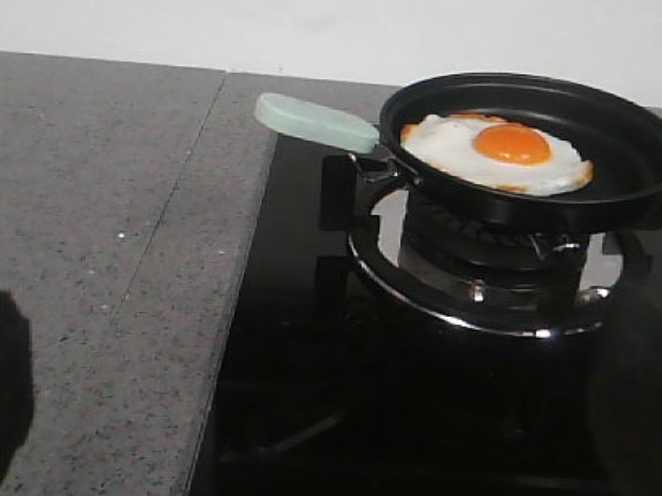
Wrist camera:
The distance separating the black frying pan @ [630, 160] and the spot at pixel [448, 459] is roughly 9 inches.
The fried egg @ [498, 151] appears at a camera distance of 17 inches.
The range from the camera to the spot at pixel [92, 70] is 27 inches.
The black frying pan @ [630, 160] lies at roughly 18 inches from the camera.
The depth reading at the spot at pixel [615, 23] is 27 inches.
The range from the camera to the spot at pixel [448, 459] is 14 inches.
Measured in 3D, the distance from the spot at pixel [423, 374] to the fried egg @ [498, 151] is 5 inches.
